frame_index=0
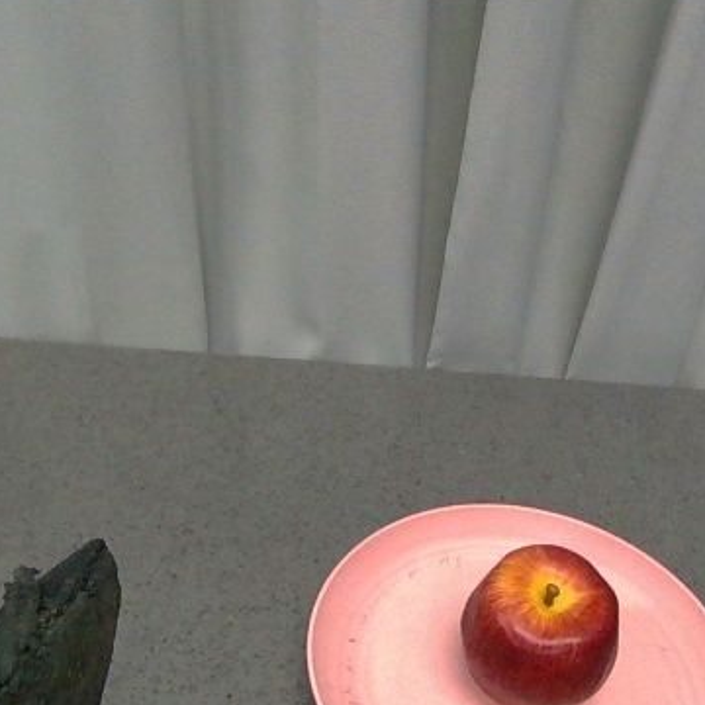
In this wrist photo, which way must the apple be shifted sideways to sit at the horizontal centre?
left
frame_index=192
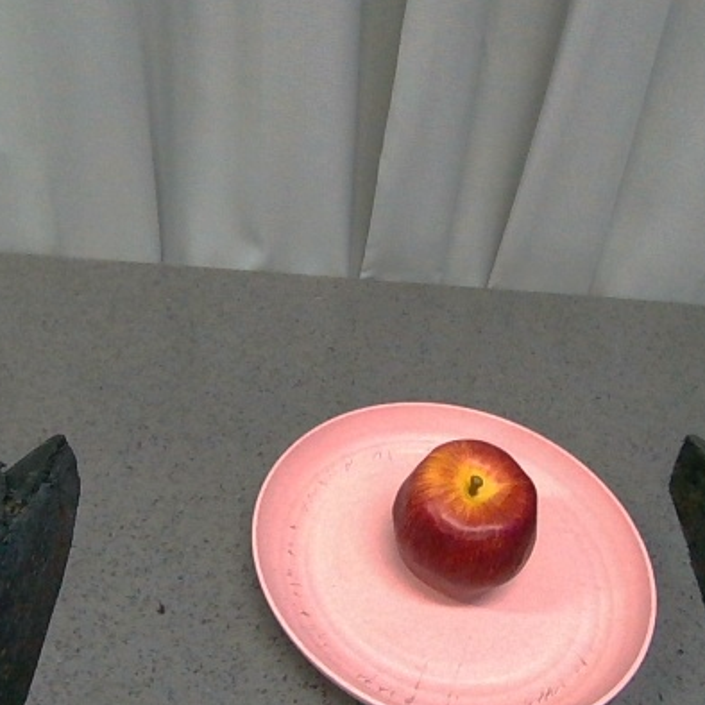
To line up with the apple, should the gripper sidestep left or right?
right
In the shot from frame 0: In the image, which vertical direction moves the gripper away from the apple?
up
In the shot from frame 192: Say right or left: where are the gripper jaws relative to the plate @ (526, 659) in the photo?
left
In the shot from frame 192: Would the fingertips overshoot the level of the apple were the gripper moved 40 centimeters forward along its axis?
Yes
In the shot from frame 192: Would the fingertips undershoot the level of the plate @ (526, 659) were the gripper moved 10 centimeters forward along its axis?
Yes
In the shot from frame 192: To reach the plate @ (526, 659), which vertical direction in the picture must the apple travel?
down
